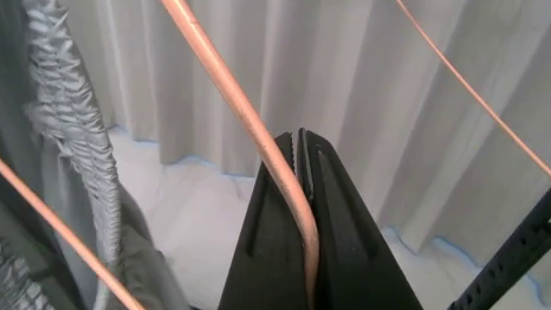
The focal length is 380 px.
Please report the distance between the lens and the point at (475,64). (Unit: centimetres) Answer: About 93.5 centimetres.
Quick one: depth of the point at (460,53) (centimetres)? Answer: Roughly 93.1 centimetres from the viewpoint.
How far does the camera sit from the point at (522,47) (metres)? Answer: Maybe 0.871 metres.
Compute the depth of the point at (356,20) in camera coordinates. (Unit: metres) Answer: The depth is 1.000 metres.
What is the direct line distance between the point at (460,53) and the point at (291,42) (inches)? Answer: 17.3 inches or so.
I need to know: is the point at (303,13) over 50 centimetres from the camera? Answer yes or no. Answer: yes
